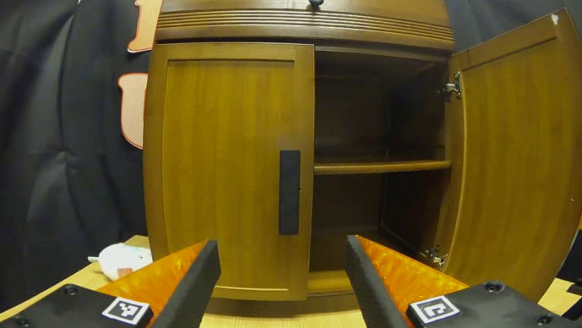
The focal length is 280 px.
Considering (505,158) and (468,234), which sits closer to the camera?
(505,158)

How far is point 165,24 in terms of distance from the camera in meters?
0.38

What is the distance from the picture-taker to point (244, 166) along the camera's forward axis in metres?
0.41

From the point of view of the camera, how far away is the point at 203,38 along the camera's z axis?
386mm

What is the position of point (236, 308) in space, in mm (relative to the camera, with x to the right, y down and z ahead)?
(-117, 385, 536)

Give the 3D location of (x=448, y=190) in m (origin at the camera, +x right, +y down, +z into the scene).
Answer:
(0.293, 0.068, 0.444)

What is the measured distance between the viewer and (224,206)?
422 millimetres

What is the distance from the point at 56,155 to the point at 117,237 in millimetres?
487

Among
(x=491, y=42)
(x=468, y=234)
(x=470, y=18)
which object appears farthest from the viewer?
(x=470, y=18)

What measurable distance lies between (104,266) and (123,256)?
6.2 cm

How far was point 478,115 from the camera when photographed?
1.151 feet

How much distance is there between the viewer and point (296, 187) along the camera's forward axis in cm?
39.5

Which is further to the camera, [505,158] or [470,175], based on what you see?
[470,175]

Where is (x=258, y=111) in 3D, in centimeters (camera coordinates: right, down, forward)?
(-5.0, -9.2, 40.6)

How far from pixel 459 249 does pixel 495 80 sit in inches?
12.67

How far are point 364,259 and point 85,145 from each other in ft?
3.71

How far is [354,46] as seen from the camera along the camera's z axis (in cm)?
40.9

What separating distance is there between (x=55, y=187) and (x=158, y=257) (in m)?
0.68

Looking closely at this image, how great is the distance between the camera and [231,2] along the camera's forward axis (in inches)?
15.13

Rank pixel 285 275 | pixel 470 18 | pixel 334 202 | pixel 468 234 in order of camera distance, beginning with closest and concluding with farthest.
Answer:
pixel 468 234, pixel 285 275, pixel 334 202, pixel 470 18

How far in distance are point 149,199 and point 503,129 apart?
0.56 metres

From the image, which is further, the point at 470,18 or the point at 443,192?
the point at 470,18

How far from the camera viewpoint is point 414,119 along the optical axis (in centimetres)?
59.4
